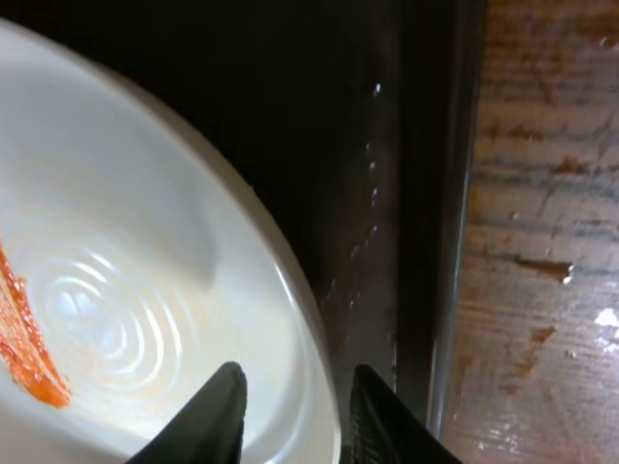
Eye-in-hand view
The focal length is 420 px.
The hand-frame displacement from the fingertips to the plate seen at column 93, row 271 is 65 mm to the left, 3 mm up and 45 mm forward.
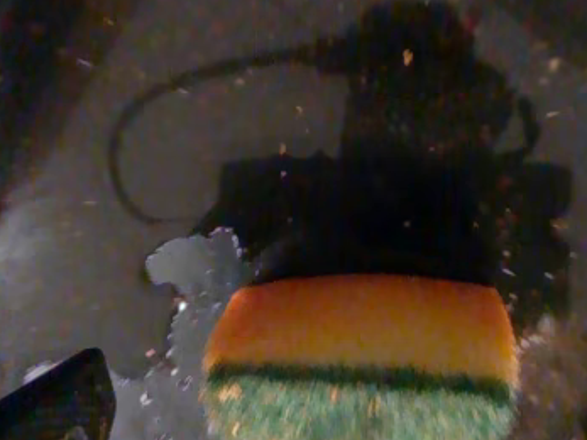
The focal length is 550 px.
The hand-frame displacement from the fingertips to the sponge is 1 mm to the right, 3 mm up and 0 mm back.
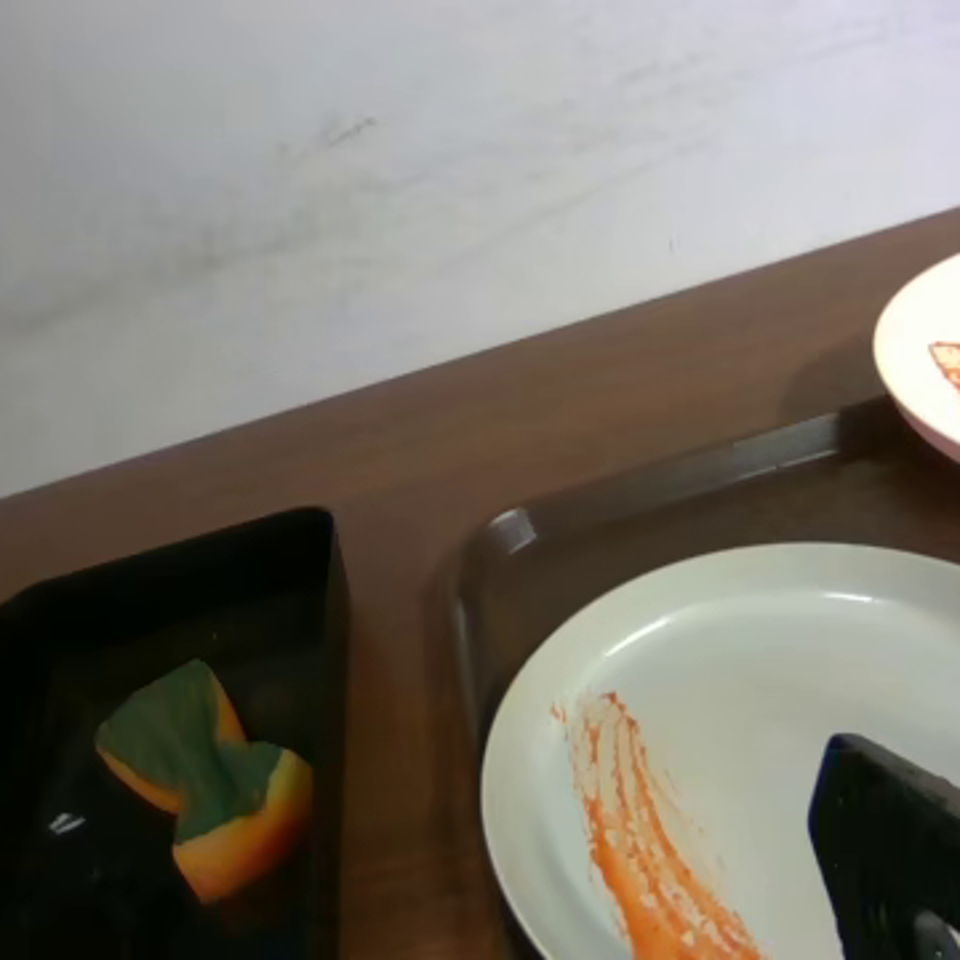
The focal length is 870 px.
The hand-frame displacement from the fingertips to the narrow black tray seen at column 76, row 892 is 116 mm to the left, 202 mm down and 146 mm forward.
